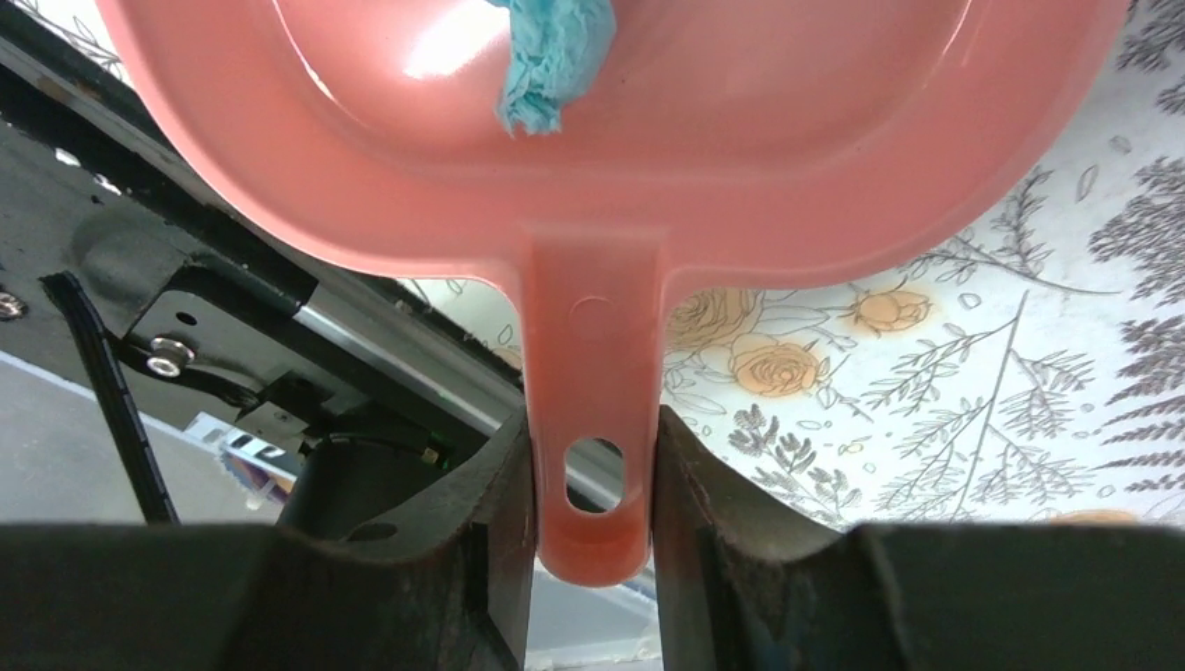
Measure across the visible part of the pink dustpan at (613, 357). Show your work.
Physical span ≈ 11.3 cm
Edges: (613, 49), (613, 582)
Span in pixels = 582 - 49 = 533 px
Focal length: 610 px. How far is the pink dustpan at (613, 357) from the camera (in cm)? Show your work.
Distance = focal length × physical span / span in pixels = 610 × 11.3 / 533 = 12.9 cm
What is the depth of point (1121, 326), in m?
0.166
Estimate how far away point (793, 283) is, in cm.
10.6
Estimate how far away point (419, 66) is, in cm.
11.9
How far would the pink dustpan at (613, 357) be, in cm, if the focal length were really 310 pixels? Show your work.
Distance = focal length × physical span / span in pixels = 310 × 11.3 / 533 = 6.6 cm
